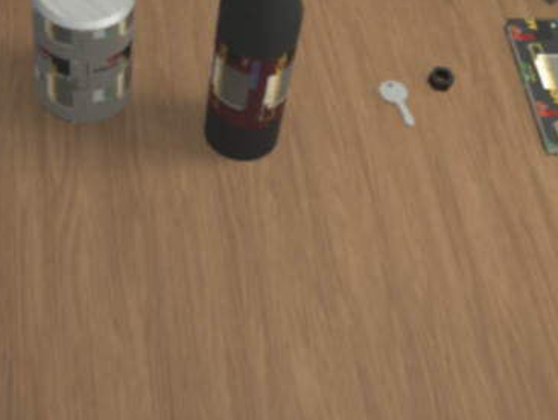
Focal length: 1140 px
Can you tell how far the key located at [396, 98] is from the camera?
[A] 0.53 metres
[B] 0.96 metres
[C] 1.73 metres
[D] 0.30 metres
[B] 0.96 metres
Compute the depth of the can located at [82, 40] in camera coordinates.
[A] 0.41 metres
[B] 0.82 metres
[B] 0.82 metres
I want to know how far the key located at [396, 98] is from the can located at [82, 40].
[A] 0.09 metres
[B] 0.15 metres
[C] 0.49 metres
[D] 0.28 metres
[D] 0.28 metres
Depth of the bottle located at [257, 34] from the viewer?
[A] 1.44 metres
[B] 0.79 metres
[B] 0.79 metres
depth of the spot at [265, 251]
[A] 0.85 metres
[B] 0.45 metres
[A] 0.85 metres
